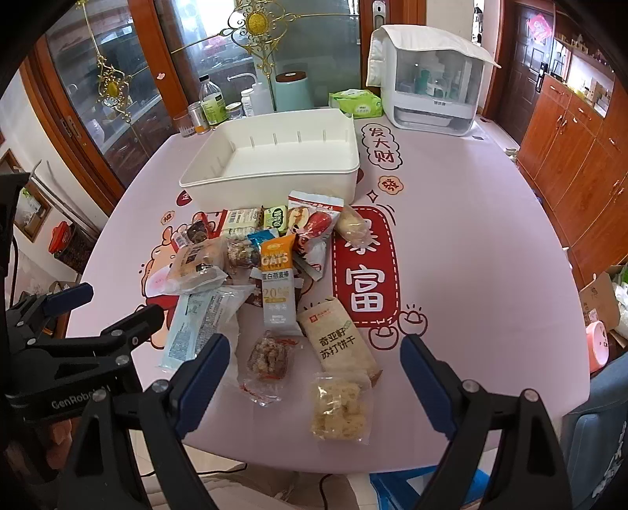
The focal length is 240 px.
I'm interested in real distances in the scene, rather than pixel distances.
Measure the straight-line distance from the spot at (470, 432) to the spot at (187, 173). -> 0.499 m
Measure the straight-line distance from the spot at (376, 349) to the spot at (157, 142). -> 2.096 m
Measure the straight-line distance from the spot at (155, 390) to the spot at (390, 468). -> 0.284 m
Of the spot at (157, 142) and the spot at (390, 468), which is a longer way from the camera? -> the spot at (157, 142)
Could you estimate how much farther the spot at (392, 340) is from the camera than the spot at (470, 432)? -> 0.238 m
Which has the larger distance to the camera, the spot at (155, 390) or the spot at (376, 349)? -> the spot at (376, 349)
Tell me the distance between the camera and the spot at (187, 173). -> 0.381 m
